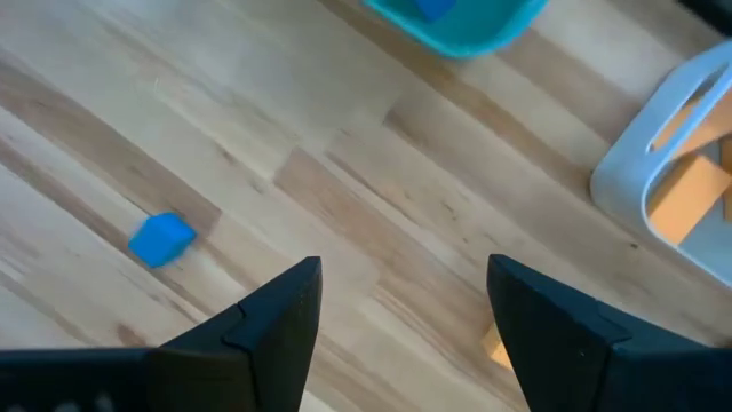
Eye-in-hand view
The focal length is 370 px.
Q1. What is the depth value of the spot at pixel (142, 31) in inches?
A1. 11.6

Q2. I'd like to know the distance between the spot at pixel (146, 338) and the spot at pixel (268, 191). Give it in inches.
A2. 7.1

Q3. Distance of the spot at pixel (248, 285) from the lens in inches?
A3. 12.6

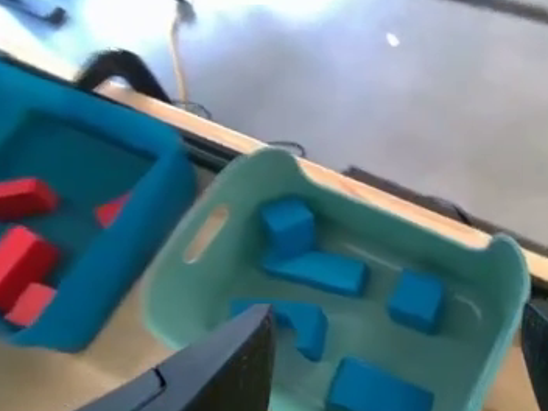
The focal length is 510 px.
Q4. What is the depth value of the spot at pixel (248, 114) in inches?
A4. 68.7

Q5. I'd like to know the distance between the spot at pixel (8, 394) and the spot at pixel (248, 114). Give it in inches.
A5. 55.9

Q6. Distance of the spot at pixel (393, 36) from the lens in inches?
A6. 69.1

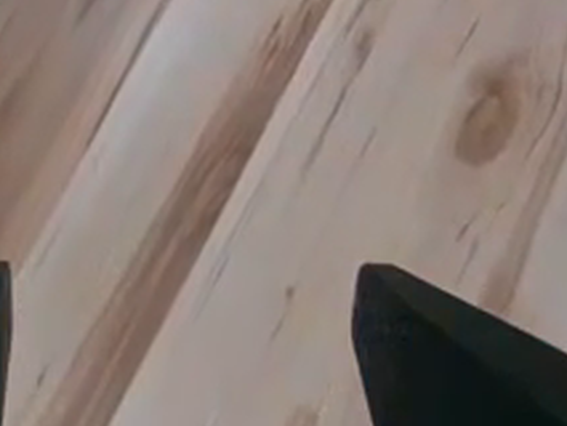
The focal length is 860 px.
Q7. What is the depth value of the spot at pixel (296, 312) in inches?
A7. 10.5

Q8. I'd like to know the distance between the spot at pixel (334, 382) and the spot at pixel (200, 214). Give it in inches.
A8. 2.6

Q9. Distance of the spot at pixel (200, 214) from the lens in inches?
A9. 10.0

